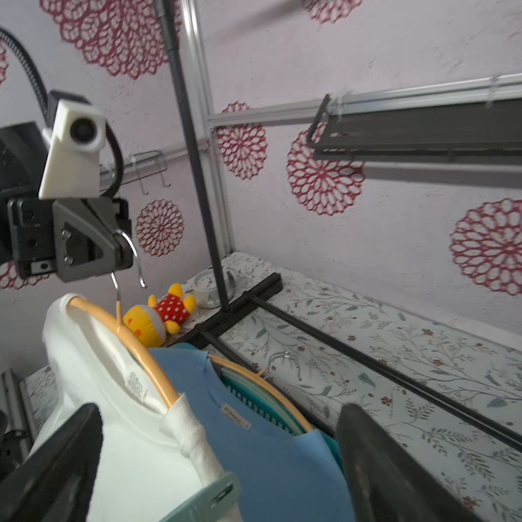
Operator: How far left or right should I steer the arm to line up with the blue t-shirt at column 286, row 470? Answer in a sentence.
Robot: The arm's lateral step to align the jaws with the blue t-shirt is 7 cm to the right.
Operator: What forward distance along the approach axis separates the fingertips from the blue t-shirt? Answer in a sentence.
Robot: The forward distance from the fingertips along the tool axis to the blue t-shirt is 12 cm.
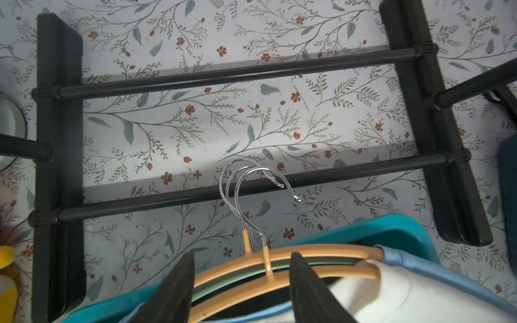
Operator: How far left or right should I steer the arm to line up with the teal basket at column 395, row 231? Answer in a sentence.
Robot: The arm's lateral step to align the jaws with the teal basket is 15 cm to the right.
Operator: What forward distance along the approach axis separates the fingertips from the teal basket? Answer in a sentence.
Robot: The forward distance from the fingertips along the tool axis to the teal basket is 7 cm.
